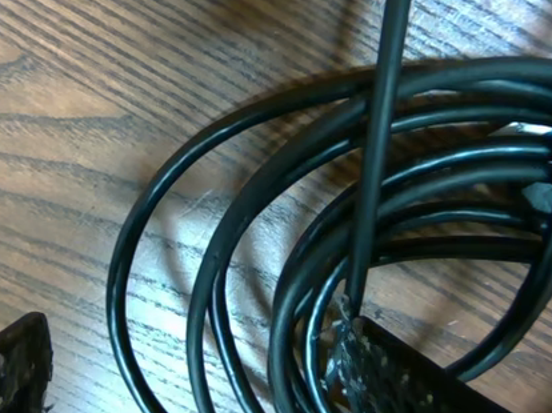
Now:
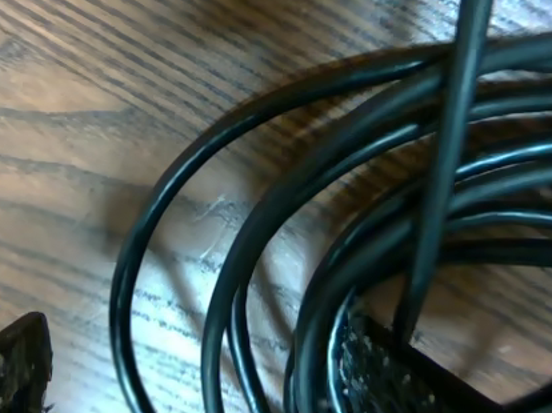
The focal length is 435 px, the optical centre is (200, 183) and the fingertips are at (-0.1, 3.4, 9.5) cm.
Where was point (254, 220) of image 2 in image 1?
[229, 216]
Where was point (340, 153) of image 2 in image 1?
[299, 160]
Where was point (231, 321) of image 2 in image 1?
[212, 305]
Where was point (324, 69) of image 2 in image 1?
[297, 84]
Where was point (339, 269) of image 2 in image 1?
[303, 262]
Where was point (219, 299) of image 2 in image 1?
[201, 286]
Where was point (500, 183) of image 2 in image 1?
[435, 184]
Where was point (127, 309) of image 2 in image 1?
[122, 297]
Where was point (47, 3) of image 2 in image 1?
[57, 24]
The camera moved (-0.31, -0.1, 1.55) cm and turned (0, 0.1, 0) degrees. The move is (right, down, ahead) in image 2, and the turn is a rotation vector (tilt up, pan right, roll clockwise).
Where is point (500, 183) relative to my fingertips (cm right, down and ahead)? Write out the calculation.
In image 1: (435, 184)
Lens distortion: small
Corrected for the turn = (435, 184) rotated by (0, -0.1, 0) degrees = (434, 184)
Disparity in x = 434 - 500 = -66 px
Pixels from centre = 434 - 200 = 234 px
Depth = (focal length * move right - pixels from centre * move ahead) / disparity = (435 * (-0.31) - 234 * 1.55) / (-66) = (-134.85 - 362.7) / (-66) = -497.55 / (-66) = 7.5 cm
Right of the camera = (x - centre x) * depth / focal length = (500 - 200) * 7.5 / 435 = 5.2 cm
Down from the camera = (y - centre y) * depth / focal length = (183 - 183) * 7.5 / 435 = 0.0 cm
From the fingertips = (right, down, depth) - fingertips = (5.2, 0.0, 7.5) - (-0.1, 3.4, 9.5) = (5.3, -3.4, -2.0) cm
Is that point where the fingertips would close? no
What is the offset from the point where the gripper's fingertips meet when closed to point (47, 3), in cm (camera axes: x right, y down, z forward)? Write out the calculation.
In image 1: (57, 24)
Lens distortion: small
Corrected for the turn = (57, 24) rotated by (0, -0.1, 0) degrees = (56, 24)
Disparity in y = 24 - 3 = 21 px
Pixels from centre = 24 - 183 = -159 px
Depth = (focal length * move down - pixels from centre * move ahead) / disparity = (435 * (-0.1) - (-159) * 1.55) / 21 = (-43.5 - (-246.45)) / 21 = 202.95 / 21 = 9.7 cm
Right of the camera = (x - centre x) * depth / focal length = (47 - 200) * 9.7 / 435 = -3.4 cm
Down from the camera = (y - centre y) * depth / focal length = (3 - 183) * 9.7 / 435 = -4.0 cm
From the fingertips = (right, down, depth) - fingertips = (-3.4, -4.0, 9.7) - (-0.1, 3.4, 9.5) = (-3.3, -7.4, 0.2) cm
Is that point where the fingertips would close? no
